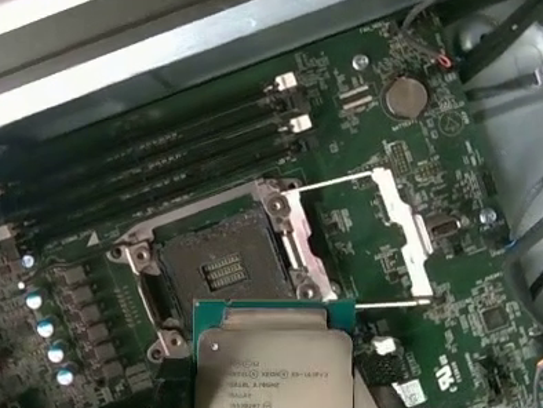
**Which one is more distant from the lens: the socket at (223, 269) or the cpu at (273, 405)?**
The socket

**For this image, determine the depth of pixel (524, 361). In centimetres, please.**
~29.5 cm

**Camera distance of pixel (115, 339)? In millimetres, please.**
~276 mm

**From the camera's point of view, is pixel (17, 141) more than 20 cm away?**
Yep

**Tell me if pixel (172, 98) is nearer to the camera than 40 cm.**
Yep

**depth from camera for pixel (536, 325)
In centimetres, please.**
~29.3 cm

